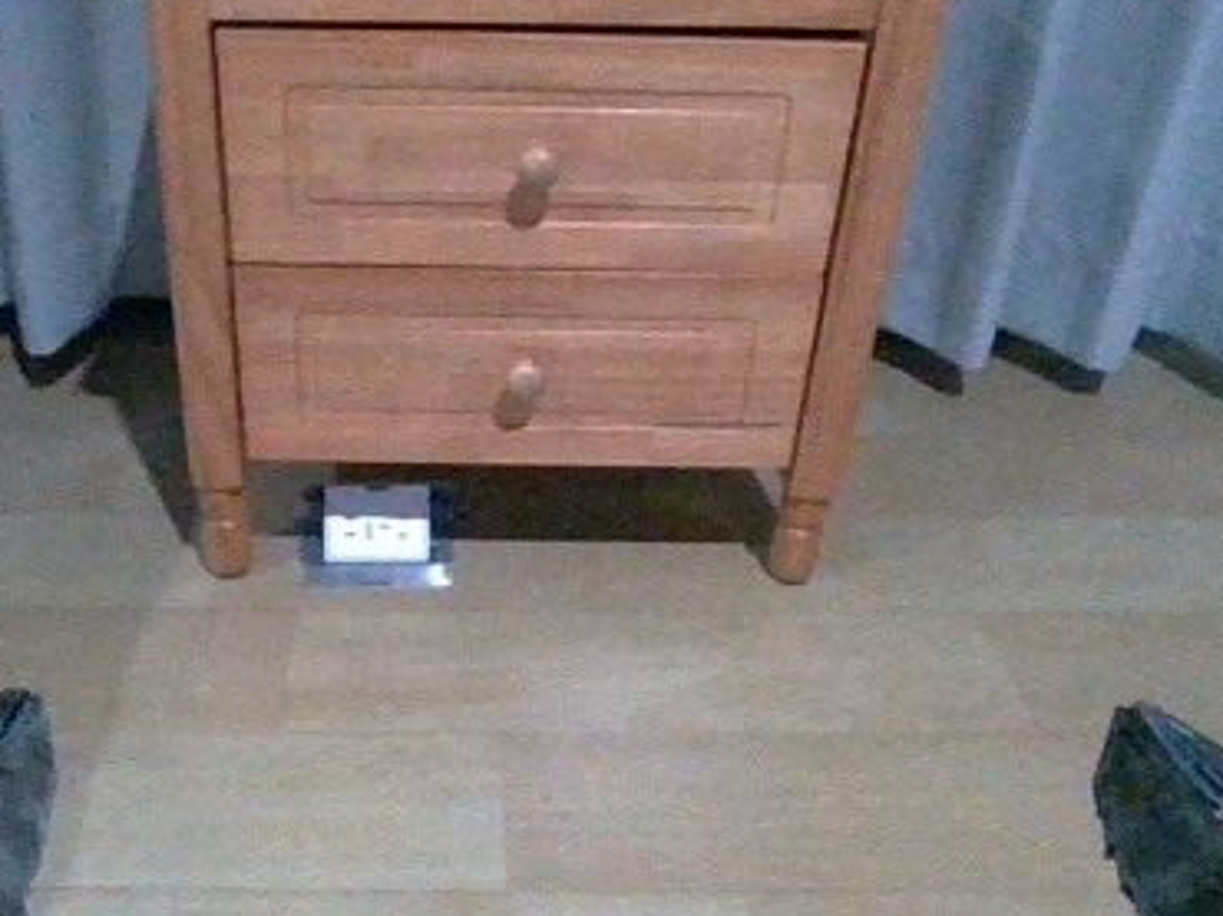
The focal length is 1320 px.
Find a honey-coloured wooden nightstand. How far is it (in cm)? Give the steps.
Location: (543, 87)
Edges: (163, 178), (903, 187)
Size in pixels = sqrt((903 - 163)^2 + (187 - 178)^2) = 740 px
Actual size ≈ 43.7 cm
Distance from the camera = focal length * actual size / size in pixels = 1320 * 43.7 / 740 = 78.0 cm
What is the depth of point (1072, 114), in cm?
105.7
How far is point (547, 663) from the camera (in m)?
0.904
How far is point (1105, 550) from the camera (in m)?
1.024
